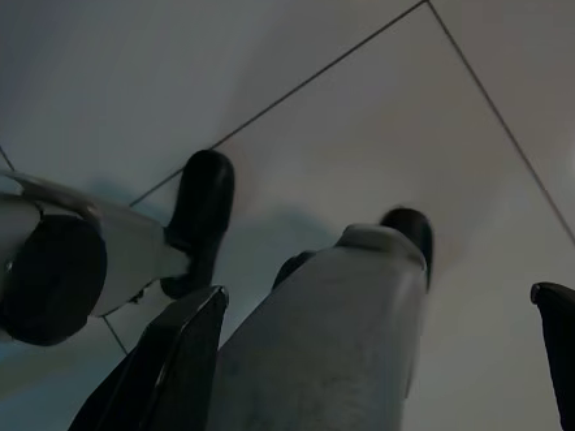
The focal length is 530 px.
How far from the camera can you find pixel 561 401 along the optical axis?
95 mm

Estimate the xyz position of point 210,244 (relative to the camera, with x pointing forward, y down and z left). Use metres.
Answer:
(0.625, 0.034, 0.089)

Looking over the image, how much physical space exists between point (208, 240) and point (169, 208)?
0.281 ft

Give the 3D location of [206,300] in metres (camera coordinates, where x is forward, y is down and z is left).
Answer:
(0.105, 0.017, 0.016)

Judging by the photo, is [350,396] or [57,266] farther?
[57,266]

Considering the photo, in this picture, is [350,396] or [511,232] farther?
[511,232]

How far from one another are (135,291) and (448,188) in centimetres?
33.6

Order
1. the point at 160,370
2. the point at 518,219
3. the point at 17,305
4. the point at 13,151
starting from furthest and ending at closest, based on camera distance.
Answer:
the point at 13,151 > the point at 518,219 > the point at 17,305 > the point at 160,370

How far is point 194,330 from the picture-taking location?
0.095 metres

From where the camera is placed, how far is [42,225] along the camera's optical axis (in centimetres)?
33.0

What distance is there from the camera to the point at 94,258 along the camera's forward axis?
0.359m

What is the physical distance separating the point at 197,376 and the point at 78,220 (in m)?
0.288

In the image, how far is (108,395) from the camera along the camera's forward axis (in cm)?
7.8

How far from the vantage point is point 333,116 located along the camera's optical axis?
0.602 meters

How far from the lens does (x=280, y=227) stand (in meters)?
0.625

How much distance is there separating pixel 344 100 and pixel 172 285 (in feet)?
0.952

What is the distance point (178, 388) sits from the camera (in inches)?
3.30

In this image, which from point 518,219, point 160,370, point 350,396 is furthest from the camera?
point 518,219

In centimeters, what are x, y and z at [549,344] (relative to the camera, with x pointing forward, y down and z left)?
(10.1, 2.6, -5.3)

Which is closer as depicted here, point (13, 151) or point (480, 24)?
point (480, 24)

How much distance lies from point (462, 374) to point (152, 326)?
54.1 cm

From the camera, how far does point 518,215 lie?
0.551 m

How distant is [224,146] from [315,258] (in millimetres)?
396
